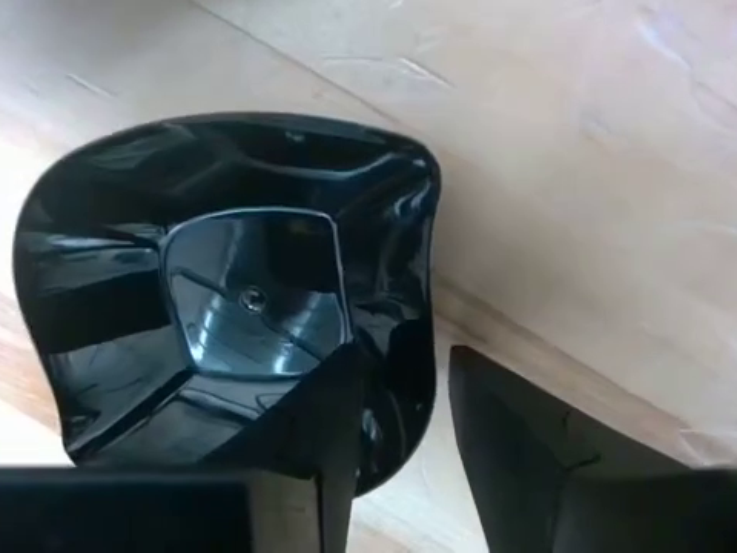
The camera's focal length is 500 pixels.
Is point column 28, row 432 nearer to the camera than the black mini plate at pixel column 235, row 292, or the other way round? black mini plate at pixel column 235, row 292
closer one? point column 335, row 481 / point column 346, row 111 point column 335, row 481
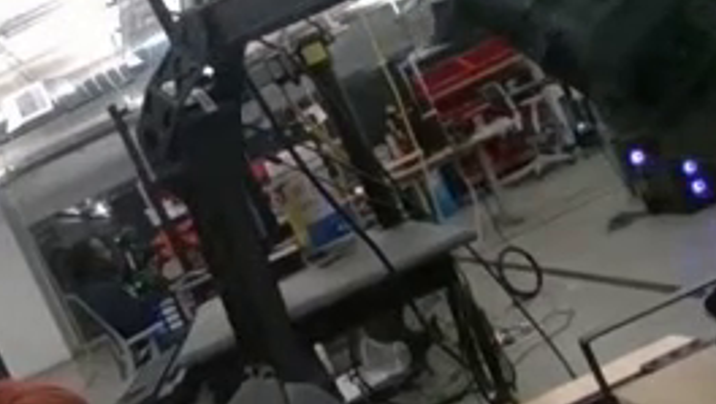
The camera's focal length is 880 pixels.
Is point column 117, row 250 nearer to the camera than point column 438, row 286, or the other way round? point column 438, row 286
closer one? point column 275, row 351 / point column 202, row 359 point column 275, row 351
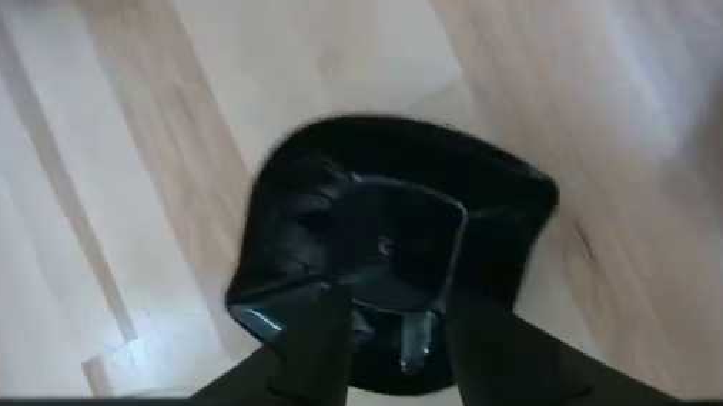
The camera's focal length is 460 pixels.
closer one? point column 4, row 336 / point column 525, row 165 point column 525, row 165
